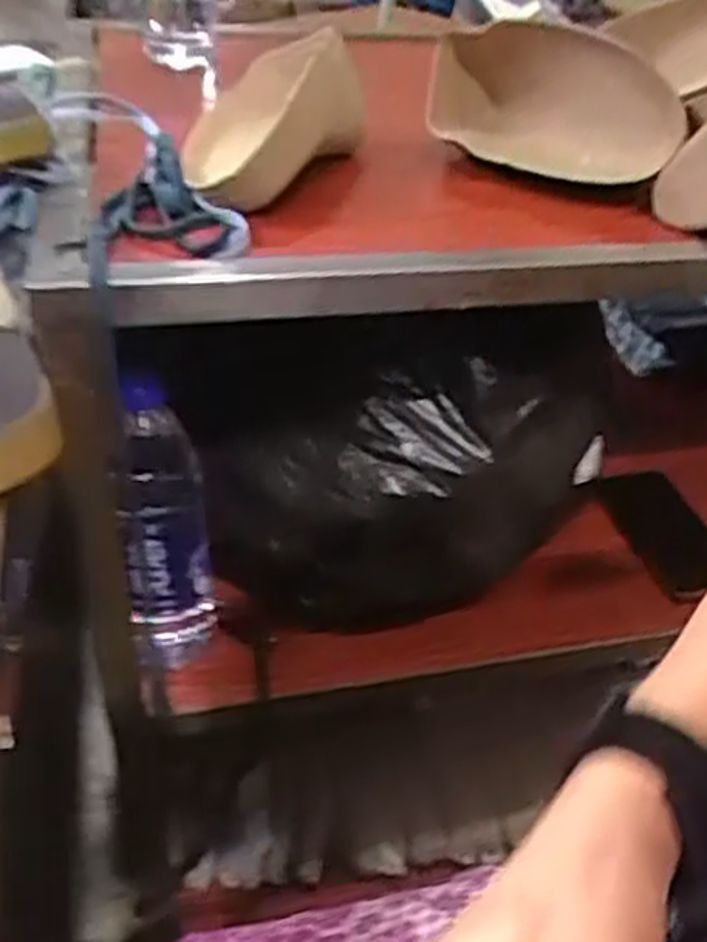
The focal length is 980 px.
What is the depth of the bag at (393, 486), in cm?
74.6
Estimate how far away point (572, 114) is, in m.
0.70
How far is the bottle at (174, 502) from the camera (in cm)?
66.5
